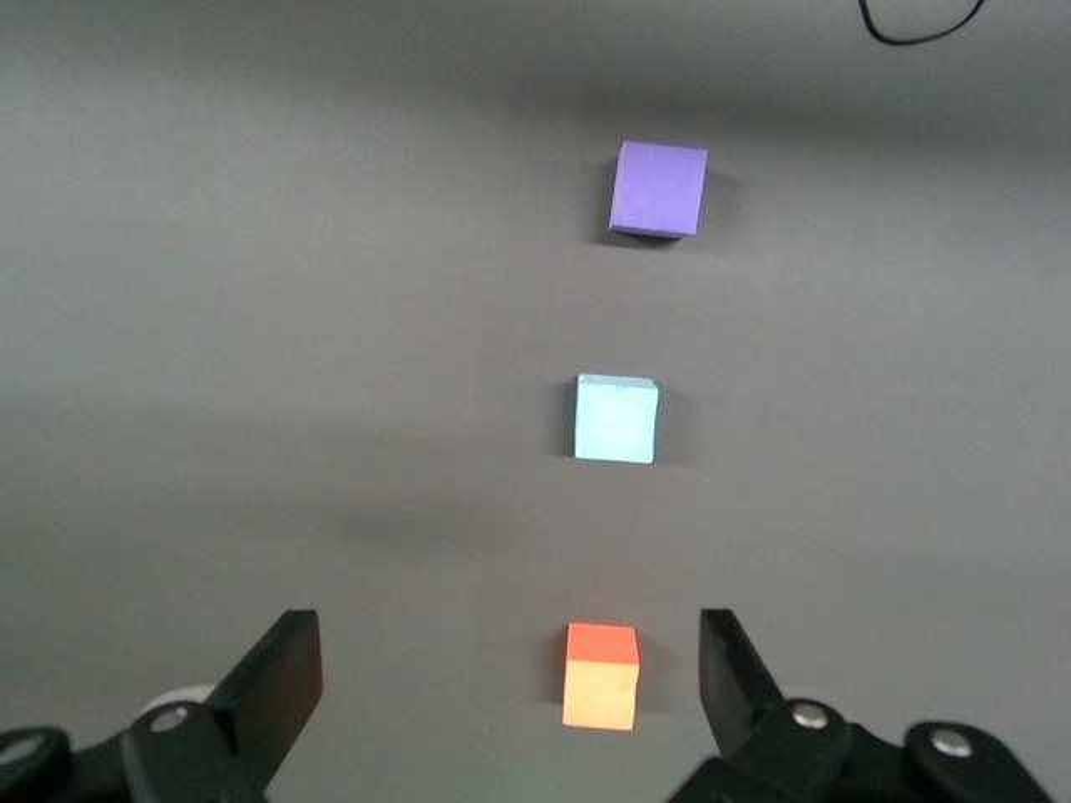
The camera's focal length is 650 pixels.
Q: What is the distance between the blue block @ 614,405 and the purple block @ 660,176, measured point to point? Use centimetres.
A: Around 17.1cm
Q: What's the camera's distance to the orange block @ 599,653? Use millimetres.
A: Around 557mm
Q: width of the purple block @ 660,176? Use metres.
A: Around 0.060m
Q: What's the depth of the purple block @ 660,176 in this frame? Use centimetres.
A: Around 46.6cm
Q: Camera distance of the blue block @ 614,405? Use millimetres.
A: Around 497mm
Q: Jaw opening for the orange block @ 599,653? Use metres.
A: Around 0.059m
